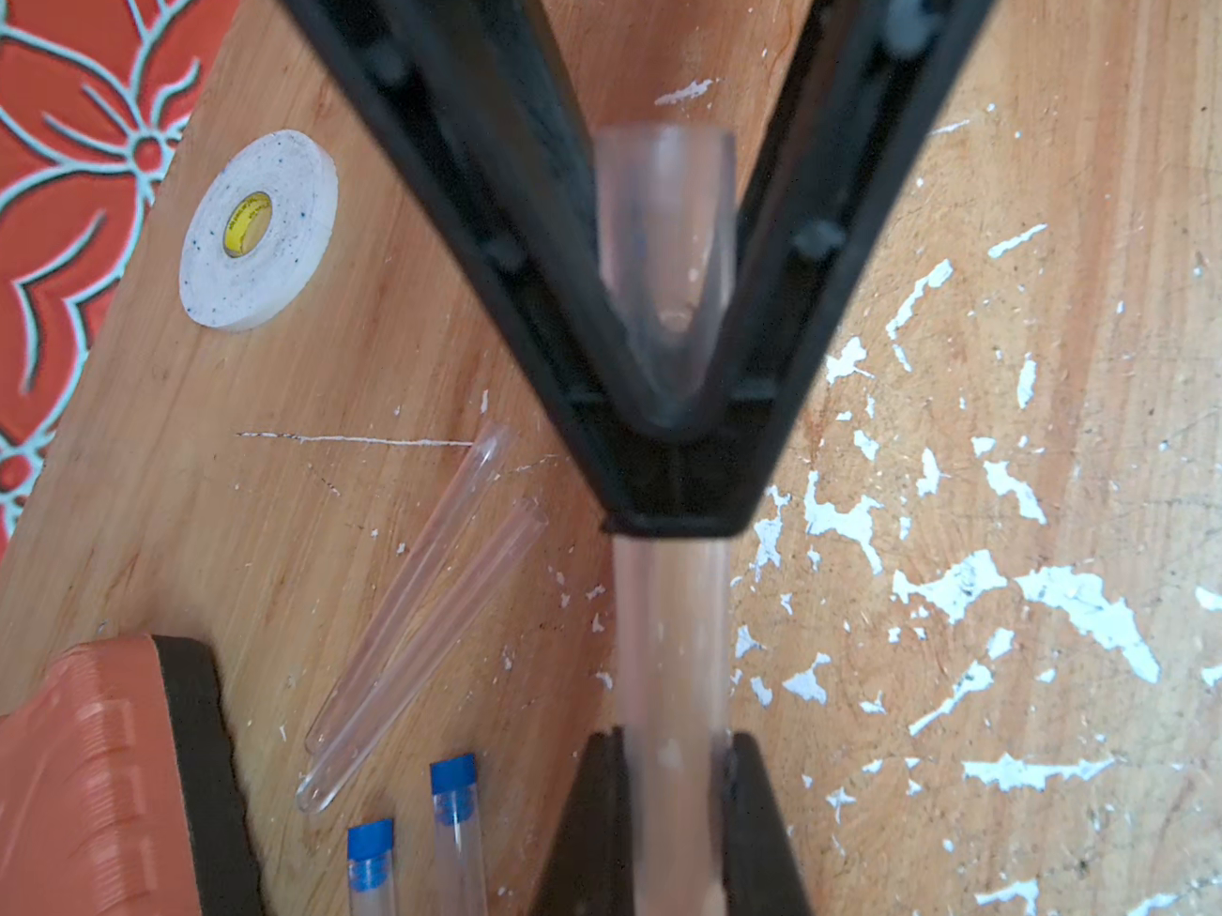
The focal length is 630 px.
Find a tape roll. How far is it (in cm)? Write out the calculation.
Position in the image: (242, 272)
Edge pixels: (212, 326), (306, 137)
Size in pixels = sqrt((306 - 212)^2 + (326 - 137)^2) = 211 px
True size: about 12.0 cm
Depth = focal length * true size / size in pixels = 630 * 12.0 / 211 = 35.8 cm
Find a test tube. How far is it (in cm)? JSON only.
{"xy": [455, 772], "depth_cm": 23.1}
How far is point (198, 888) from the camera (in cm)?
23.9
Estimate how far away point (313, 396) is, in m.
0.334
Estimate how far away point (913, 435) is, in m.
0.210
